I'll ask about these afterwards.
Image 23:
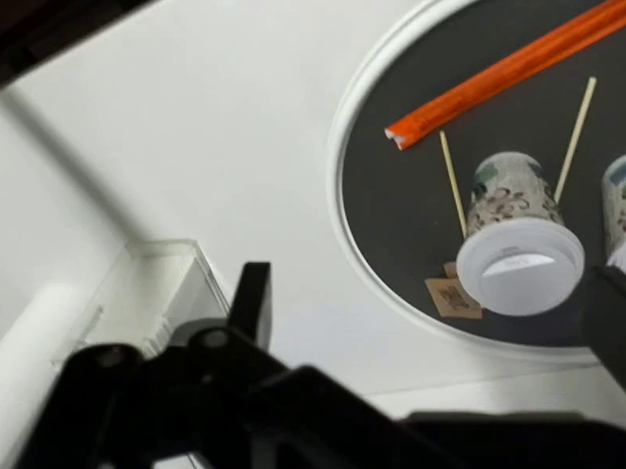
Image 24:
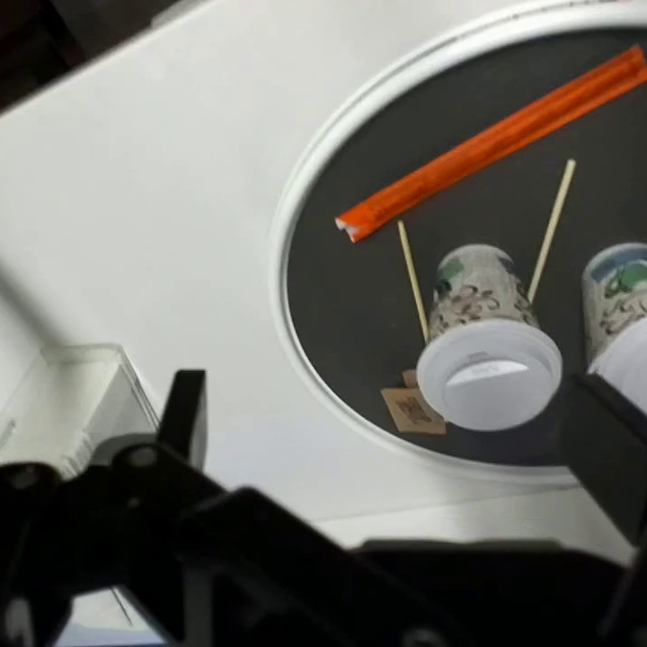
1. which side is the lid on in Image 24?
Right
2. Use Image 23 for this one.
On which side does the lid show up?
Right
